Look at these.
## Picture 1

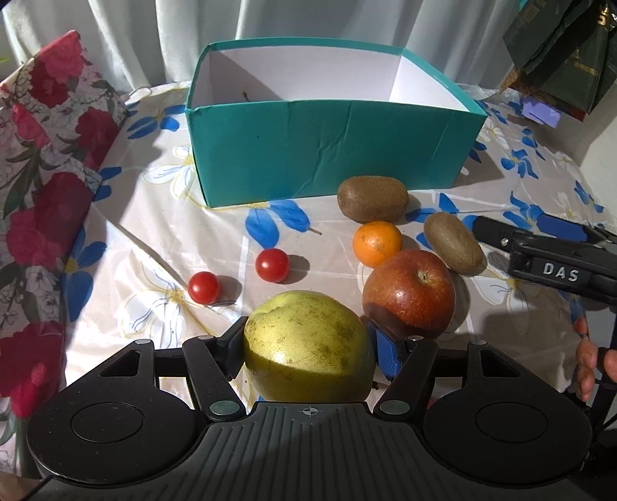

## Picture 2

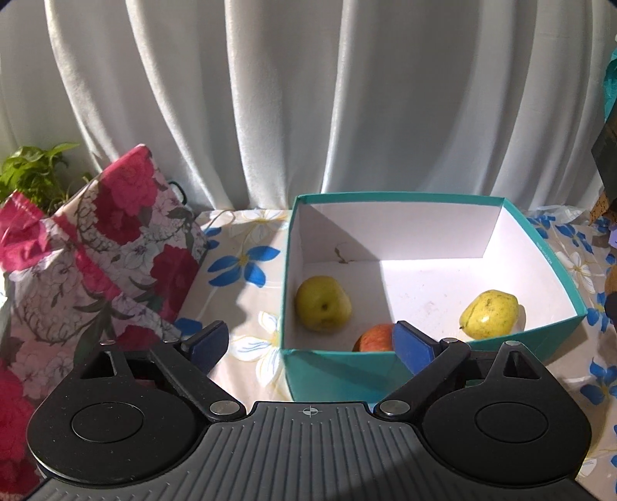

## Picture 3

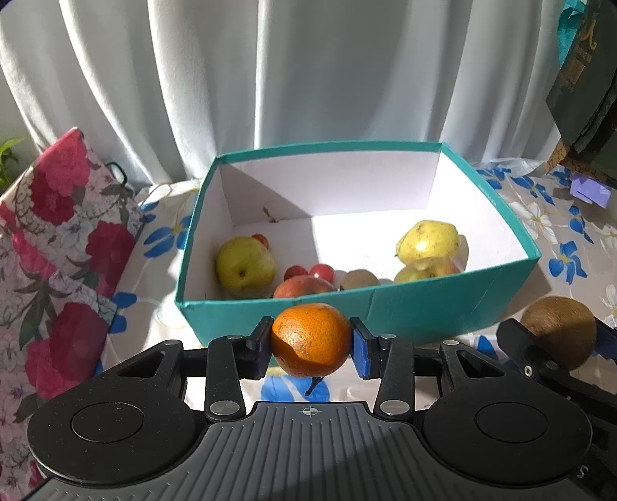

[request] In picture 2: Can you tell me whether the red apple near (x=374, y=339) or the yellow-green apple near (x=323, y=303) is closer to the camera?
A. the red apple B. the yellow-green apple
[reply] A. the red apple
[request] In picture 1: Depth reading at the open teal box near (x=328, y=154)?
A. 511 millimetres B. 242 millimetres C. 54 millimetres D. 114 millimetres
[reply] B. 242 millimetres
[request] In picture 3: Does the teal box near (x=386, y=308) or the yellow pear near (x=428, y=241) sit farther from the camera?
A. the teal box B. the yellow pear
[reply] B. the yellow pear
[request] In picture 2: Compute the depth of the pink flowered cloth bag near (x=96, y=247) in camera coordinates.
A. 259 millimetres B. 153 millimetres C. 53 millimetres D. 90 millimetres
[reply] A. 259 millimetres
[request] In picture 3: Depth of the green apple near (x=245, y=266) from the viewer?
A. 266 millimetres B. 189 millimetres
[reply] A. 266 millimetres
